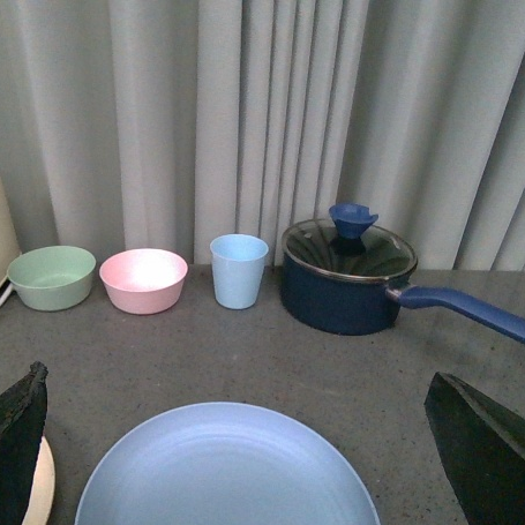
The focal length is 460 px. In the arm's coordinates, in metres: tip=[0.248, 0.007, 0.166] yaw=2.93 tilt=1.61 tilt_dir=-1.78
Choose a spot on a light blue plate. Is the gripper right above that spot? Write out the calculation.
Light blue plate: at (230, 486)
Going straight down, the gripper lands: below the image
Offset right in the image: about 0.013 m
Offset up in the image: about 0.179 m
Image right, in the arm's axes = (cos(yaw), sin(yaw)) = (cos(2.93), sin(2.93)) = (-0.978, 0.210)
Image up, in the arm's axes = (-sin(yaw), cos(yaw)) = (-0.210, -0.978)
Move = offset right * image right + offset up * image up = 0.013 * (-0.978, 0.210) + 0.179 * (-0.210, -0.978) = (-0.050, -0.172) m
Target = tip + move = (0.248, 0.007) + (-0.050, -0.172) = (0.198, -0.165) m
Length of the move = sqrt((-0.050)^2 + (-0.172)^2) = 0.179 m
Lined up (within 0.02 m)? 0.179 >= 0.02, so no
